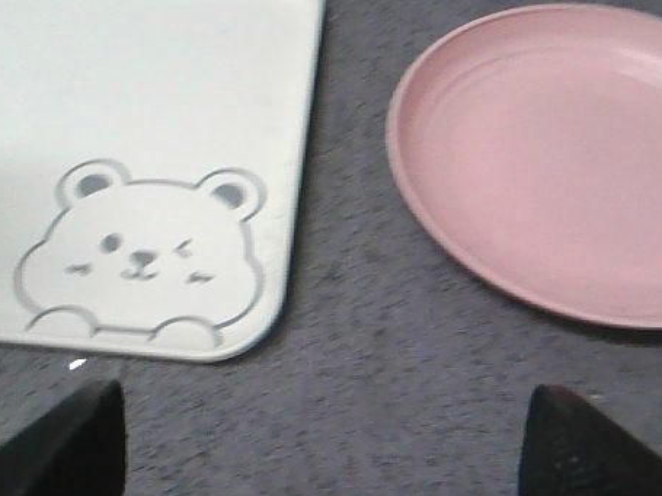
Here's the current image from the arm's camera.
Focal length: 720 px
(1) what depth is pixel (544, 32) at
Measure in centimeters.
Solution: Roughly 39.3 centimetres
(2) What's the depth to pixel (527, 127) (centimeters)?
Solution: Roughly 37.1 centimetres
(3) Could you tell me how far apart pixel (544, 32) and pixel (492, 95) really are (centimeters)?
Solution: Roughly 4.9 centimetres
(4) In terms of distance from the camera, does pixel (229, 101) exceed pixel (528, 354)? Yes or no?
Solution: Yes
